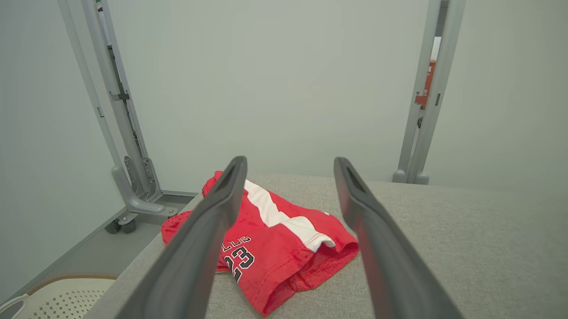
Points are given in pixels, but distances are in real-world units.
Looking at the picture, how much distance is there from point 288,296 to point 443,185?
72.2 cm

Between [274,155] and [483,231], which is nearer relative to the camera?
[483,231]

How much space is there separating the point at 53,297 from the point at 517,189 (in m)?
1.348

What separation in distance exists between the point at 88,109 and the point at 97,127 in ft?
0.213

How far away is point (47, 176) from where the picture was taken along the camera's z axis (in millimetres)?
576

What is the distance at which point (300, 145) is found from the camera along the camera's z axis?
0.767m

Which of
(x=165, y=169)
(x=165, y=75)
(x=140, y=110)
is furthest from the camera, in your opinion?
(x=165, y=169)

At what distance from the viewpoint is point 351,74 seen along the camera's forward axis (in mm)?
646

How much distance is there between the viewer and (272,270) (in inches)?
8.82

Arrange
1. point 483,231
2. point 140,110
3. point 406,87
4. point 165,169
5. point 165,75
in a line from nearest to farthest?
1. point 483,231
2. point 406,87
3. point 165,75
4. point 140,110
5. point 165,169

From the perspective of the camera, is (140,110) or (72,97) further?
(140,110)

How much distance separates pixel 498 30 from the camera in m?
0.526

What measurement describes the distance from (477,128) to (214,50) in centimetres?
83.6

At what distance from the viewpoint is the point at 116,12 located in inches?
27.00

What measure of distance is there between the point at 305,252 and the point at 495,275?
224mm

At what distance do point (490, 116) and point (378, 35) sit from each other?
404 mm

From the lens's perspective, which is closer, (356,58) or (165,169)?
(356,58)

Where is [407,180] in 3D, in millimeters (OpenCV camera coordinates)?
(428, 99, 746)

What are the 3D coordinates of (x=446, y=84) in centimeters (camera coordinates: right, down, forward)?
(45.8, -19.1, 59.9)

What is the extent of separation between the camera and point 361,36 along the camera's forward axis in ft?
1.972

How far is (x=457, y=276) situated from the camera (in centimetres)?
24.2

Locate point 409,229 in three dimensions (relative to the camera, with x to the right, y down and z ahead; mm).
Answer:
(184, 113, 312)

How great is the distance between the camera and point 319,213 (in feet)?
1.054
